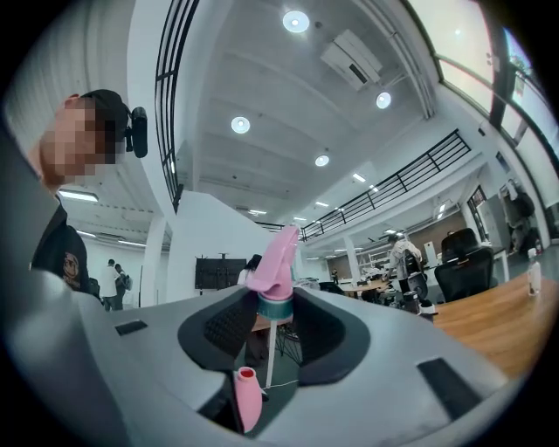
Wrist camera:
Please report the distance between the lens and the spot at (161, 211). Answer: 2.04 m
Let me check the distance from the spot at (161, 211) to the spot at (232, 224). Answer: 1.77 m
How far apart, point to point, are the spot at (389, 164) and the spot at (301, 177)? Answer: 3.02 m
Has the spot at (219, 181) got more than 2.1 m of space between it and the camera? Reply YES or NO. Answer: YES
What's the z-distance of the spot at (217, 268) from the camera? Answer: 2.73 m
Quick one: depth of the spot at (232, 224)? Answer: 3.47 m
